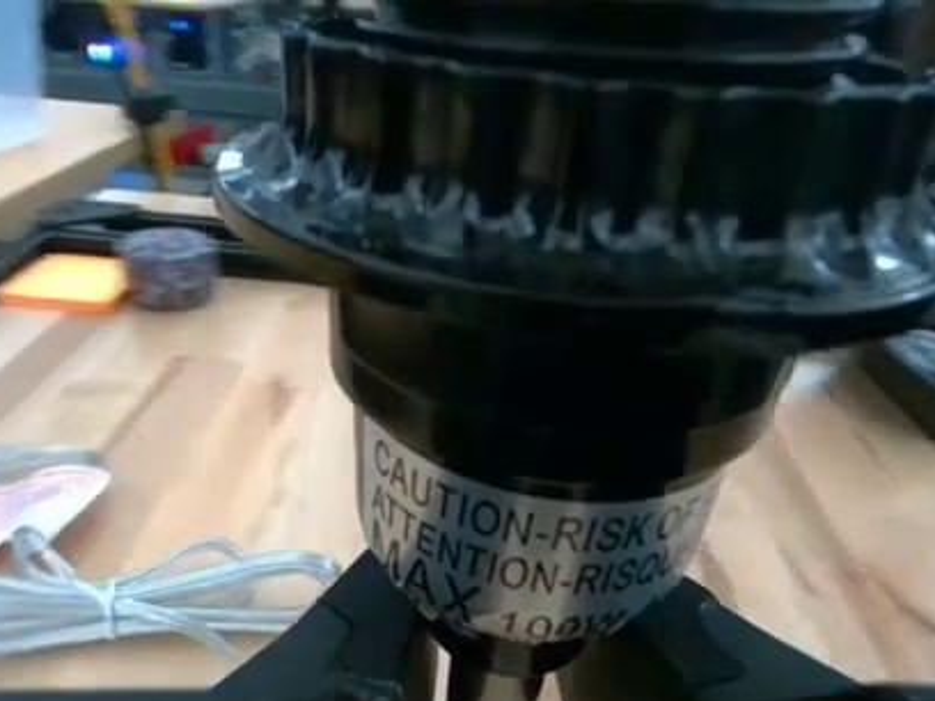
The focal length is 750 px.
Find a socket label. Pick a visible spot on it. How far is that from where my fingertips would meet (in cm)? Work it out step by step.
Where the fingertips would meet: at (501, 548), depth ~ 11.0 cm
Socket label: at (530, 569), depth ~ 6.6 cm
Ahead = object depth - fingertip depth = 6.6 - 11.0 = -4.4 cm
Right of the fingertips ~ -0.1 cm
Down from the fingertips ~ -0.6 cm
Total distance = sqrt(ahead**2 + right**2 + down**2) = sqrt((-4.4)**2 + (-0.1)**2 + (-0.6)**2) = 4.4 cm
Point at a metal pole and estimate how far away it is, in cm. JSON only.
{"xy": [489, 699], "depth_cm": 8.0}
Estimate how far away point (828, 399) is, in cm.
37.8
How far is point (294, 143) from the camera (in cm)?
6.1
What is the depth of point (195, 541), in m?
0.26
